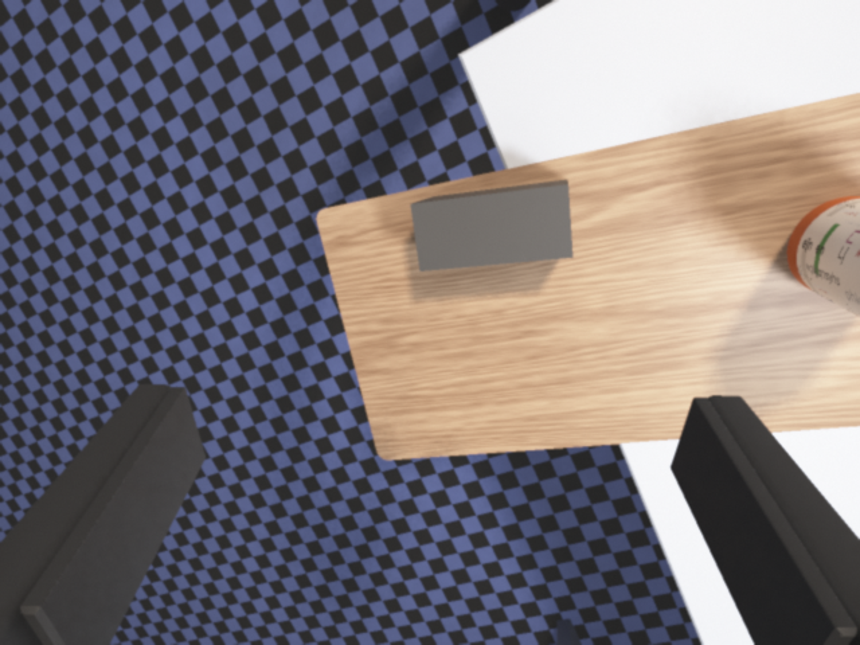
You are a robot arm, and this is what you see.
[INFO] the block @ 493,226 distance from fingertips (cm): 23.4
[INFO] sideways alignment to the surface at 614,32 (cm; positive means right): 10.0
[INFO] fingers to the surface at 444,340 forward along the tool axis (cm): 26.8
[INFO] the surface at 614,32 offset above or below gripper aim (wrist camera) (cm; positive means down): -3.6
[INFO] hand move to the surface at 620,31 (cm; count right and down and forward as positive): [10.3, -3.7, 29.6]
